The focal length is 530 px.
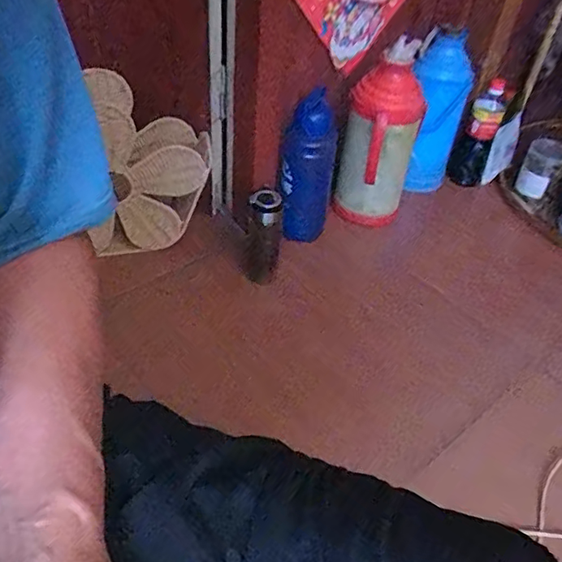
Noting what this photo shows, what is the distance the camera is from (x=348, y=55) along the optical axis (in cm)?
100.6

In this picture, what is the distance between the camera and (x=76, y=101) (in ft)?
1.02

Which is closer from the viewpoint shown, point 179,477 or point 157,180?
point 179,477

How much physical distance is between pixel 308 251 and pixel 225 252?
185 millimetres

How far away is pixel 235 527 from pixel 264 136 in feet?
2.73

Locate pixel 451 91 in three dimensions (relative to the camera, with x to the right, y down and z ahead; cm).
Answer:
(35.4, -39.4, 109.9)

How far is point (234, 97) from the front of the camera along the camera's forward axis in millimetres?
979

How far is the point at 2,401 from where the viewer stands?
303mm

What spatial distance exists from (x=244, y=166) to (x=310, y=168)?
143 millimetres

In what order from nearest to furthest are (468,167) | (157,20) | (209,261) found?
(157,20) → (209,261) → (468,167)

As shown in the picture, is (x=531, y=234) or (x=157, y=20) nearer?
(x=157, y=20)

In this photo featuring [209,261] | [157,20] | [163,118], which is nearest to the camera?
[157,20]

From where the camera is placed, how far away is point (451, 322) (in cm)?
109.0

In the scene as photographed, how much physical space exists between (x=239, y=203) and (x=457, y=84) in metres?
0.50

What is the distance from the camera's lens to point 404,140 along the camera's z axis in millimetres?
1032

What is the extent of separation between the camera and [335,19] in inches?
37.80

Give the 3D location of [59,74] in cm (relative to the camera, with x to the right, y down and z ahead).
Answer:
(-12.3, -11.5, 29.5)

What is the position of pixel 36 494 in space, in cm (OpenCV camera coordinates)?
(-12.8, 11.1, 27.6)

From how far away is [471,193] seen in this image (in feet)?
4.21

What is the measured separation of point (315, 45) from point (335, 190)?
12.22 inches

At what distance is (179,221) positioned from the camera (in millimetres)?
1045

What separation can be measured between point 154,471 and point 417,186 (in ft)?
3.62

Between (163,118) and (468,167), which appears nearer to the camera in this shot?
(163,118)
